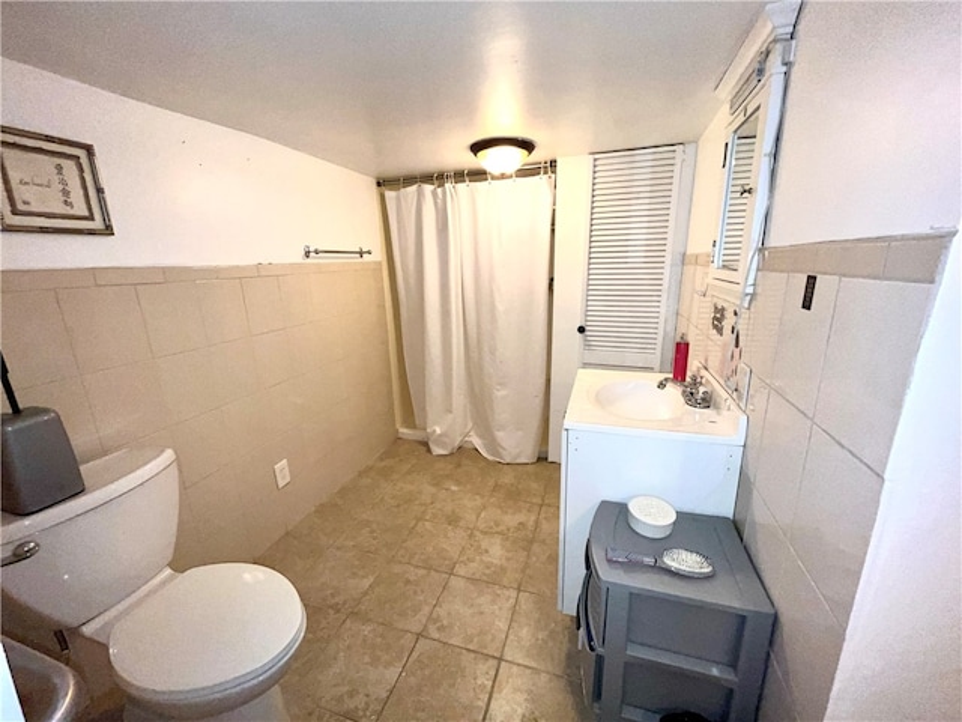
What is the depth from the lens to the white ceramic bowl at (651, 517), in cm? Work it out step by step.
Opposite edges: (626, 517), (676, 517)
Actual size parallel to the image plane: about 14.5 cm
Size in pixels = 676 - 626 = 50 px
Focal length: about 370 px
Depth = focal length * actual size / size in pixels = 370 * 14.5 / 50 = 107.3 cm
